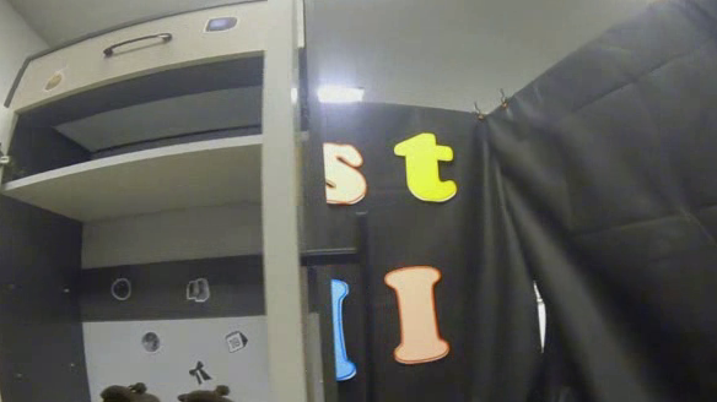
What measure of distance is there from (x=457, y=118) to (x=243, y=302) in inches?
40.99

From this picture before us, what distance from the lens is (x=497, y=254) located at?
1134 mm

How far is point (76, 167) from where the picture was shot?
462 millimetres

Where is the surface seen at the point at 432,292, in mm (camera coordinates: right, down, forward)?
(220, 295, 1101)

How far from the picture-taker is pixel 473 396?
989 mm

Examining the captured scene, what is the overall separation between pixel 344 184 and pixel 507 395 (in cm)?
85.7

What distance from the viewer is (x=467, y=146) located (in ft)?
4.271

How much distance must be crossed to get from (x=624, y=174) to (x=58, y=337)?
3.911ft

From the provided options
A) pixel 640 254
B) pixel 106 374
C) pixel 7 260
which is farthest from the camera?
pixel 640 254

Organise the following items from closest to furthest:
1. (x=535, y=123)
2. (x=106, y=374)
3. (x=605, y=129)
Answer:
(x=106, y=374) → (x=605, y=129) → (x=535, y=123)

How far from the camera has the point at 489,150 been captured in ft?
4.209

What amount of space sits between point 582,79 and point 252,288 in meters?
0.970

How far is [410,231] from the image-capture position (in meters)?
1.163

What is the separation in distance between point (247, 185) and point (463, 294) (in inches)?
30.20

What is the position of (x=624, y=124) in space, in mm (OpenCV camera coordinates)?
(588, -244, 726)

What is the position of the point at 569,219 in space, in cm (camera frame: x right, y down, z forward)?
(53.2, 2.2, 89.9)

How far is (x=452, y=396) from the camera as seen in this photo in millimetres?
983

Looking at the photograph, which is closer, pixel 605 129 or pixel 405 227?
pixel 605 129

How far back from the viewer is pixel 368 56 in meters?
1.427

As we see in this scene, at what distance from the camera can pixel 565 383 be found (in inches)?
32.97

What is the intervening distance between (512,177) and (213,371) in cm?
103.0

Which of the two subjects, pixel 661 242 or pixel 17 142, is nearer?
pixel 17 142

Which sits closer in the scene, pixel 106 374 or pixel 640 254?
pixel 106 374
